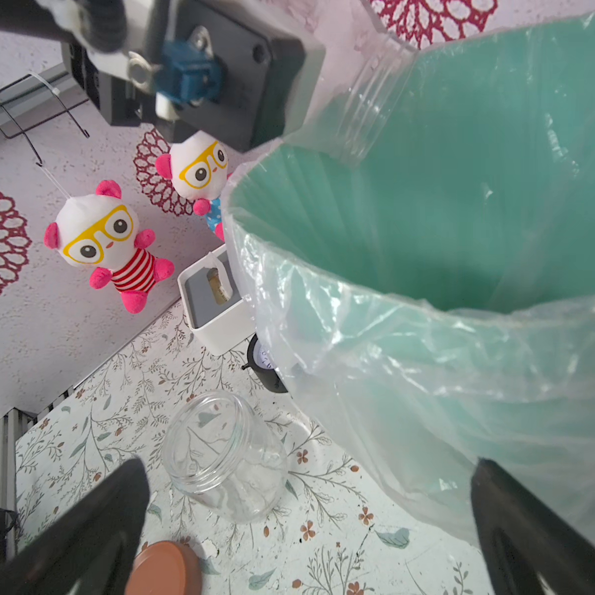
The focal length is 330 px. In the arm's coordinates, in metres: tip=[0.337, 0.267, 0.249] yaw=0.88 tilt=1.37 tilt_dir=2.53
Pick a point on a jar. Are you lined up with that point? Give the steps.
Jar: at (223, 453)
Going straight down, the gripper lands: below the image
Error right in the image: about -0.128 m
Error up in the image: about 0.090 m
Image right, in the arm's axes = (cos(yaw), sin(yaw)) = (cos(0.88), sin(0.88)) = (0.637, 0.771)
Image up, in the arm's axes = (-sin(yaw), cos(yaw)) = (-0.771, 0.637)
Move = error right * image right + error up * image up = -0.128 * (0.637, 0.771) + 0.090 * (-0.771, 0.637) = (-0.151, -0.041) m
Target = tip + move = (0.337, 0.267) + (-0.151, -0.041) = (0.186, 0.226) m
Distance to move = sqrt((-0.151)^2 + (-0.041)^2) = 0.156 m
Lined up (within 0.02 m)? 0.156 >= 0.02, so no
